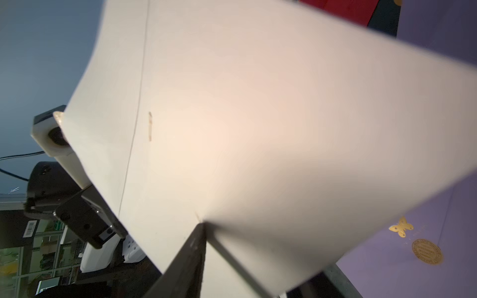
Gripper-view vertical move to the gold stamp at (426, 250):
down
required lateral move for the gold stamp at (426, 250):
right
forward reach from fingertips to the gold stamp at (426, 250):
0.07 m
